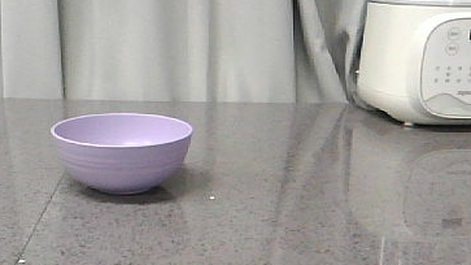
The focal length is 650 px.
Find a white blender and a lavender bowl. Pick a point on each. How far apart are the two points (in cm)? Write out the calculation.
White blender: pixel (444, 52), depth ≈ 85.6 cm
Lavender bowl: pixel (116, 152), depth ≈ 56.4 cm
Offset in the image plane ≈ 41.3 cm
Depth offset = 85.6 - 56.4 = 29.2 cm
Total distance = √(offset in the image plane² + depth offset²) = √(41.3² + 29.2²) = 50.6 cm
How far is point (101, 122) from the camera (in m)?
0.678
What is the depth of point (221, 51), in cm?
106.9
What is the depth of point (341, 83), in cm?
109.3
